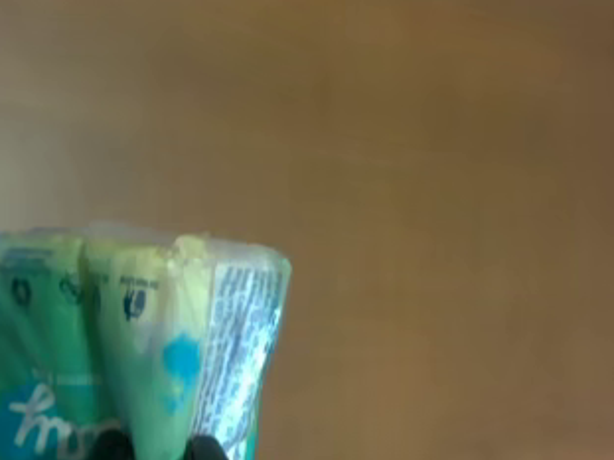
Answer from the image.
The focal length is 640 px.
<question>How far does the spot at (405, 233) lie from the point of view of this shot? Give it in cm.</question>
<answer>Approx. 47.0 centimeters.</answer>
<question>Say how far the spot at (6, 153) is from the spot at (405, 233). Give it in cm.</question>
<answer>Approx. 27.4 centimeters.</answer>
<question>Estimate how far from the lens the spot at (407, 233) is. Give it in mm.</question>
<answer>Approx. 471 millimeters.</answer>
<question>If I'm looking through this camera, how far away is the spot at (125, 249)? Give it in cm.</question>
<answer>Approx. 8.9 centimeters.</answer>
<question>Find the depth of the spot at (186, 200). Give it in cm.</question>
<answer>Approx. 38.3 centimeters.</answer>
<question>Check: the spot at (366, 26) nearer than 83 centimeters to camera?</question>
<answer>Yes.</answer>
